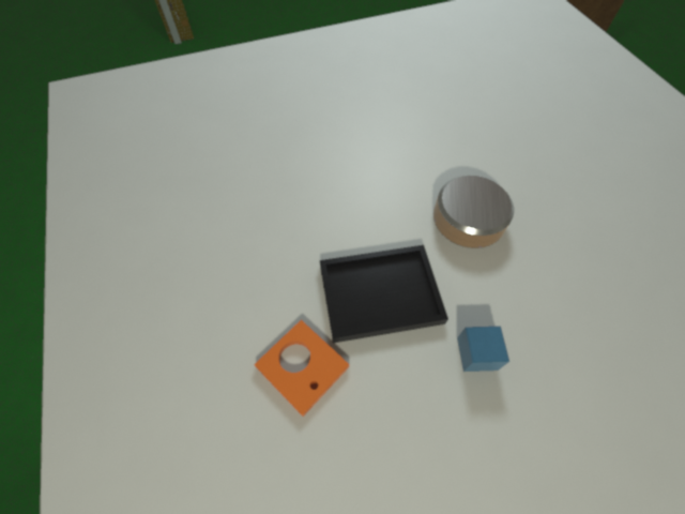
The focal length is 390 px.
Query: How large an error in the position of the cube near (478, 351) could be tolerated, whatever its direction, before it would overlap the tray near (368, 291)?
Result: 0.7 inches
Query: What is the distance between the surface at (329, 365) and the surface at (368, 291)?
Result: 3.5 inches
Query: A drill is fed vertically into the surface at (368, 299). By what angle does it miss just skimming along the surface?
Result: 90 degrees
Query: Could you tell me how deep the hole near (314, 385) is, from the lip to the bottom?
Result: 0.4 inches
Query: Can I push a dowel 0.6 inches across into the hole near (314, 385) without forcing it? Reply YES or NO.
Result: NO
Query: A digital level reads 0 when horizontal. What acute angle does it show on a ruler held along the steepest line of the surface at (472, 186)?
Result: 0 degrees
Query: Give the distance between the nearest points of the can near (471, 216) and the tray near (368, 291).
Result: 1.3 inches
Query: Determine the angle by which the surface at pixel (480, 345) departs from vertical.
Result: 90 degrees
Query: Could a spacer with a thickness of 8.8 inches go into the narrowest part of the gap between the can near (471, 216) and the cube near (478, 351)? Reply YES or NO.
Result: NO
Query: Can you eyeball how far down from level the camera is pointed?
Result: 59 degrees
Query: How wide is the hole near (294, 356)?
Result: 1.2 inches
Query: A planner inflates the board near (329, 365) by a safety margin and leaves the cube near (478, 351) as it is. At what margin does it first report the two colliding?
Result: 4.3 inches
